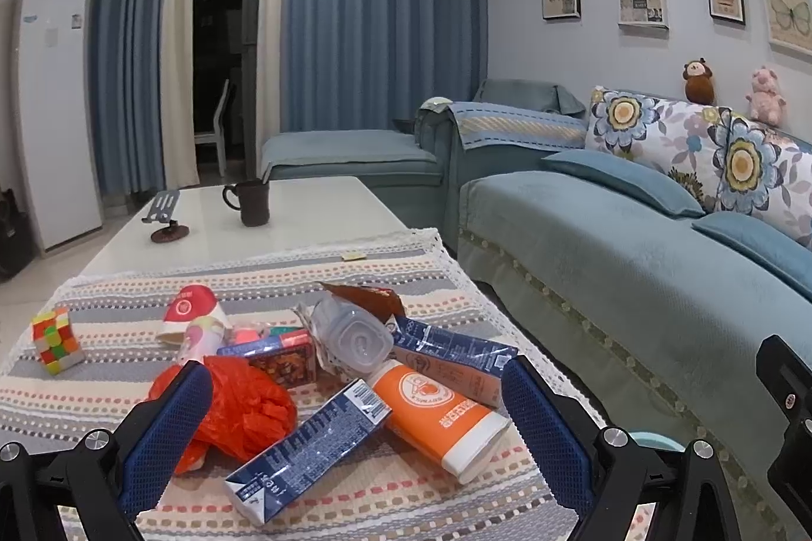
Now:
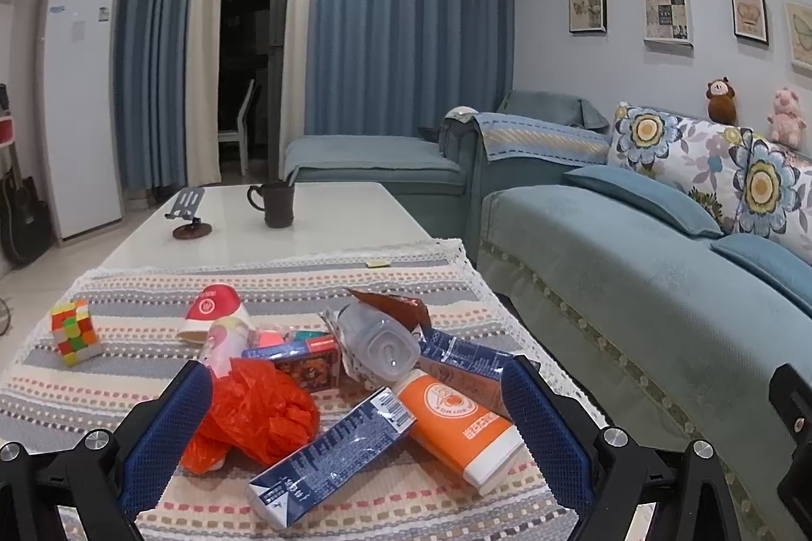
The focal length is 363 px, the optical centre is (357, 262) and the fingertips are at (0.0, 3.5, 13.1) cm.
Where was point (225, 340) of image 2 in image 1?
[201, 340]
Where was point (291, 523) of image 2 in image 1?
[268, 519]
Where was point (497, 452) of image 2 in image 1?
[476, 439]
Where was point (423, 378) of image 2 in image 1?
[398, 368]
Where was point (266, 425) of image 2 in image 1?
[241, 421]
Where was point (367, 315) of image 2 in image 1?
[339, 307]
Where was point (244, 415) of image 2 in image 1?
[218, 412]
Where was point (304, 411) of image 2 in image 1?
[280, 406]
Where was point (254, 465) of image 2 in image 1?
[233, 462]
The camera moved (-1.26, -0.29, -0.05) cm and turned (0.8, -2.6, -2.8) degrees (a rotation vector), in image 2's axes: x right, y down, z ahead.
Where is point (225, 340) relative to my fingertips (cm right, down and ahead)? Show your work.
Same point in image 1: (201, 340)
Lens distortion: small
Without the rotation = (201, 340) rotated by (-0.8, 2.6, 2.8) degrees = (216, 337)
Disparity in x = 216 - 225 = -9 px, too small to triangulate
Estimated depth ≈ 33.5 cm
Right of the camera ≈ -13.0 cm
Down from the camera ≈ 7.7 cm
Offset = (right, down, depth) - fingertips = (-13.0, 7.7, 33.5) - (0.0, 3.5, 13.1) = (-13.0, 4.2, 20.4) cm
Between the fingers? no
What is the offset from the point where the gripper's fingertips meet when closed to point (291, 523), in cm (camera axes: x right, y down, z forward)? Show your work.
Same point in image 1: (268, 519)
Lens distortion: too large to triangulate
Estimated depth ≈ 17.2 cm
Right of the camera ≈ -4.0 cm
Down from the camera ≈ 15.5 cm
Offset = (right, down, depth) - fingertips = (-4.0, 15.5, 17.2) - (0.0, 3.5, 13.1) = (-4.0, 12.0, 4.1) cm
Between the fingers? no
